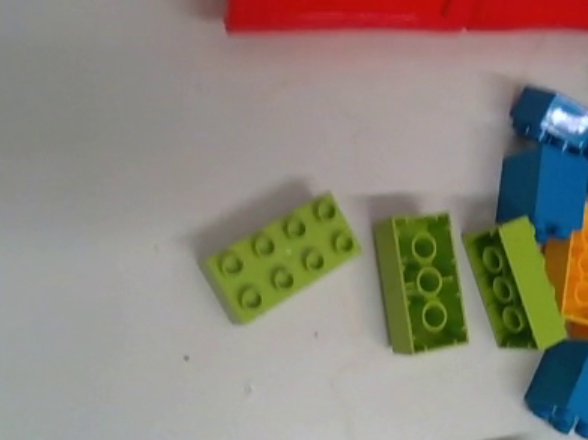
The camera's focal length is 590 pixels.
* **camera range to the legos @ (427, 280):** 27.4 cm.
* **the spot at pixel (319, 26) depth:** 26.4 cm.
* **measured depth of the spot at pixel (104, 129):** 25.4 cm.
* **the spot at pixel (5, 197) observed depth:** 23.8 cm.
* **the spot at pixel (72, 183) distance from viewpoint:** 24.7 cm.
